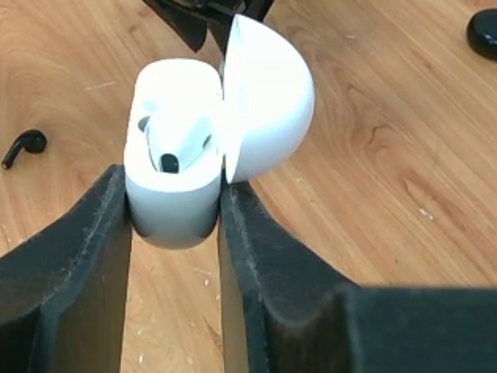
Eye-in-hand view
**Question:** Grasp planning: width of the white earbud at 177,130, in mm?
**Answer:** 13 millimetres

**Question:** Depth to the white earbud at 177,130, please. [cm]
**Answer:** 12.6 centimetres

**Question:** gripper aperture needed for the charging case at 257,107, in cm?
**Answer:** 4.7 centimetres

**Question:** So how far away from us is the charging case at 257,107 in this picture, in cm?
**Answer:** 12.1 centimetres

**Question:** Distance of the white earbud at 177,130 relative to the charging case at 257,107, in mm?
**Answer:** 17 millimetres

